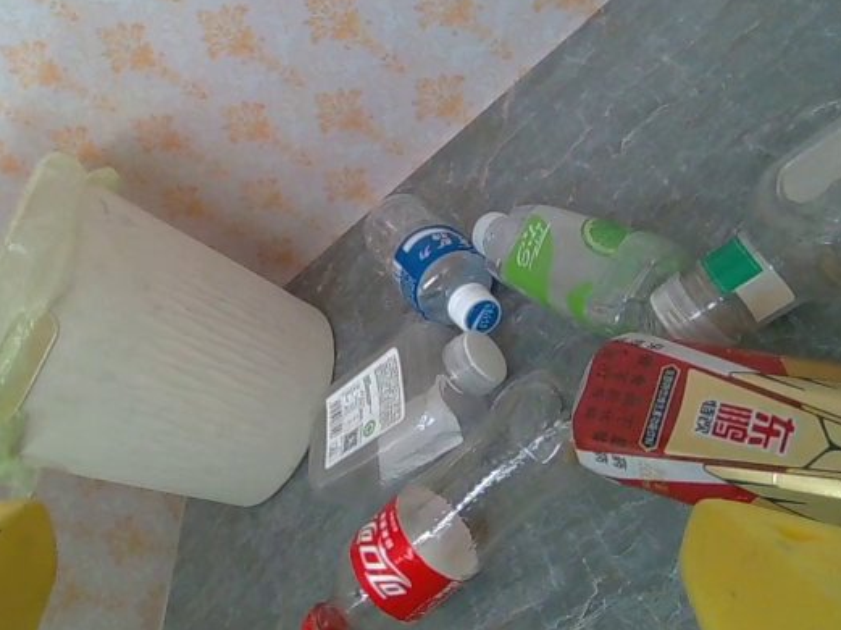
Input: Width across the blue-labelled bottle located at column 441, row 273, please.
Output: 5.9 cm
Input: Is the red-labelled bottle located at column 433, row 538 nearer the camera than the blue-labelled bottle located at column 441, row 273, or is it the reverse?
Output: the red-labelled bottle
